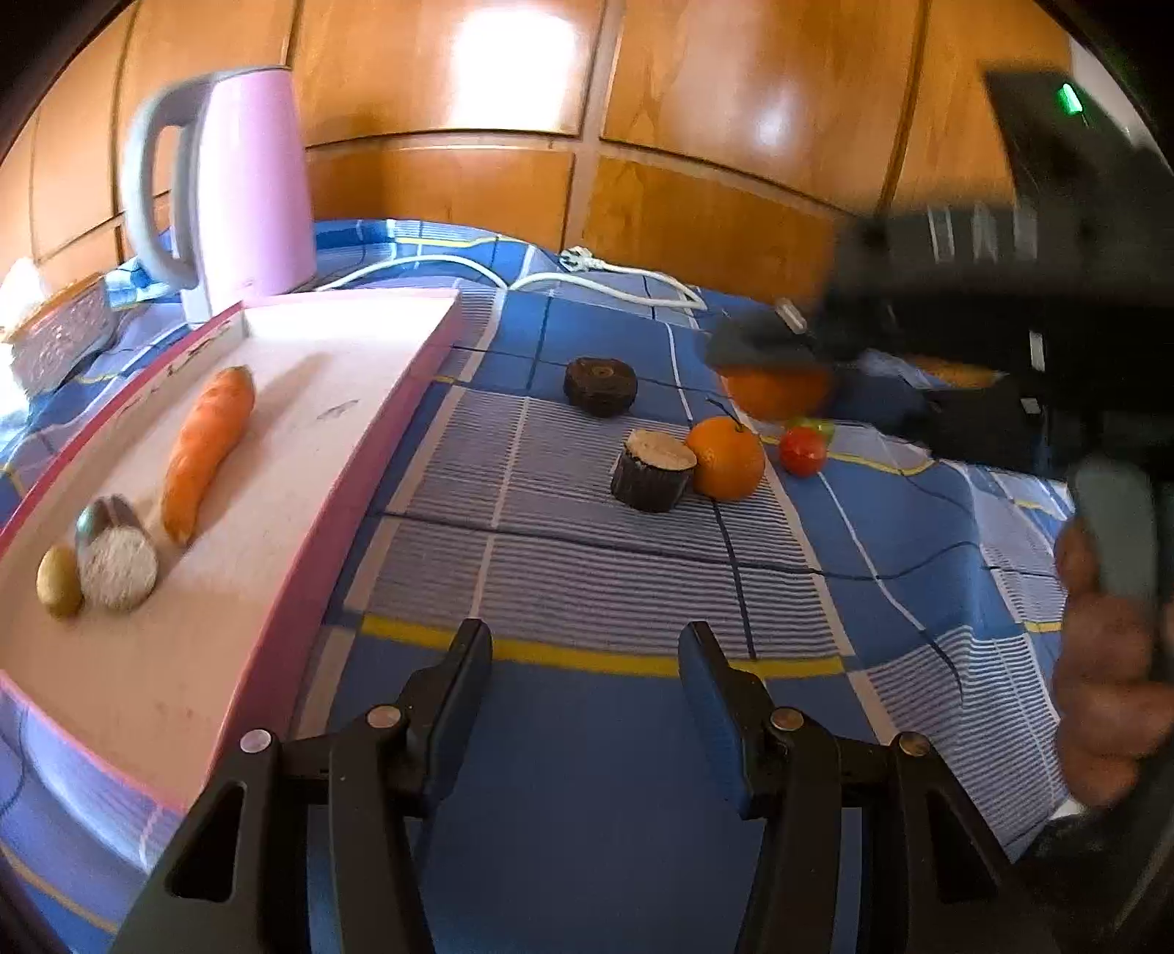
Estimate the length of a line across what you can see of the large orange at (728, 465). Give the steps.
Actual size ≈ 3.8 cm
Endpoints: (718, 416), (735, 499)
Size in the image = √((735 − 718)² + (499 − 416)²) = 85 px
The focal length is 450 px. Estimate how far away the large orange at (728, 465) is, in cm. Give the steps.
Depth = focal length × actual size ÷ size in the image = 450 × 3.8 ÷ 85 = 20.1 cm
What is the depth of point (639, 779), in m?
0.10
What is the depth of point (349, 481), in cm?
13.1
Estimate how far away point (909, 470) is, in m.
0.27
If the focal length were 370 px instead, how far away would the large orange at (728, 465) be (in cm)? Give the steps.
Depth = focal length × actual size ÷ size in the image = 370 × 3.8 ÷ 85 = 16.5 cm
